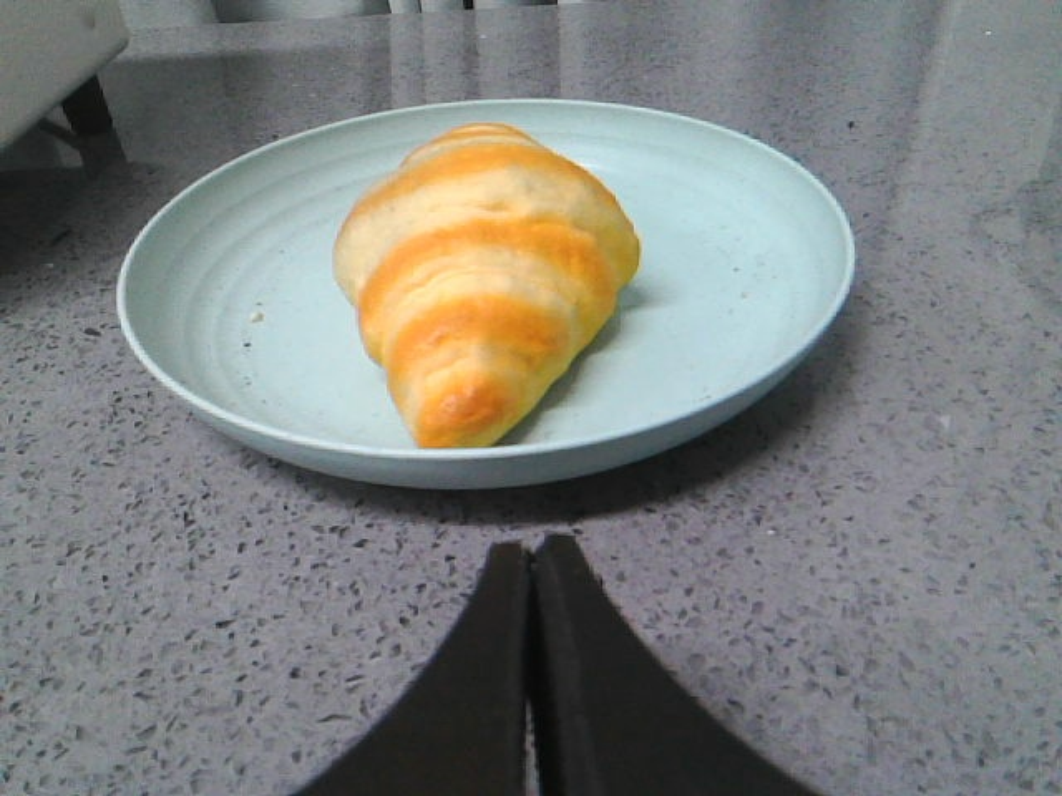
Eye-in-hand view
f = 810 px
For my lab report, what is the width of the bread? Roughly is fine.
7 centimetres
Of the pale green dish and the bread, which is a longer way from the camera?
The pale green dish
